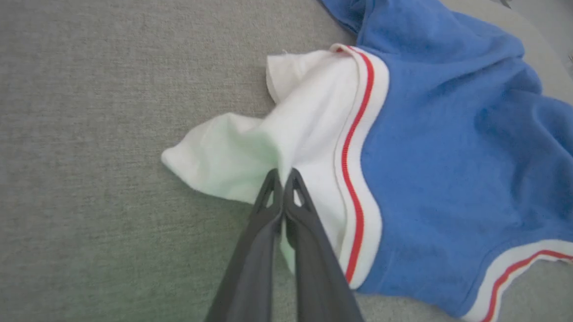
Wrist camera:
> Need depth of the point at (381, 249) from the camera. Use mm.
The camera is 136 mm from the point at (381, 249).
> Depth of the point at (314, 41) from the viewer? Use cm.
18.1 cm.
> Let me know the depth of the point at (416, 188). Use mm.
Looks like 169 mm.
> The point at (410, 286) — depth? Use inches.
5.6 in from the camera.
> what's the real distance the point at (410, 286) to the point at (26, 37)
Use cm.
It's about 25.1 cm.
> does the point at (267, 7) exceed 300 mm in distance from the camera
no
